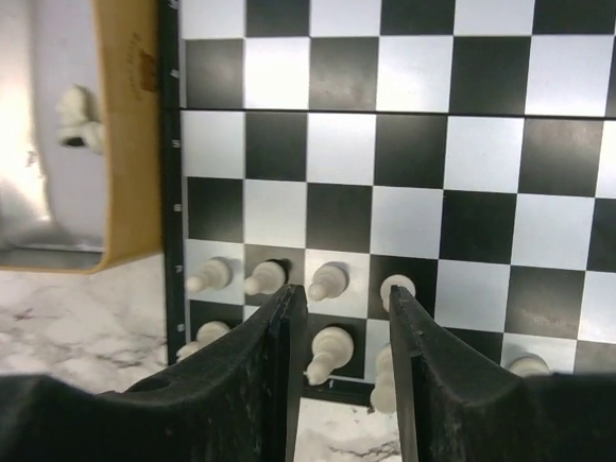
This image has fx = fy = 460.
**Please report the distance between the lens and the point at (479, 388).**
2.6in.

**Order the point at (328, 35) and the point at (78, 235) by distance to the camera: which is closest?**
Going with the point at (328, 35).

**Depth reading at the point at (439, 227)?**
Looks like 7.9in.

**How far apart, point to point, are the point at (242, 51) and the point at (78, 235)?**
~5.7in

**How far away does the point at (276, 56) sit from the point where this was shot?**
Around 8.4in.

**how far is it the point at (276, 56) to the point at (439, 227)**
My estimate is 4.2in.

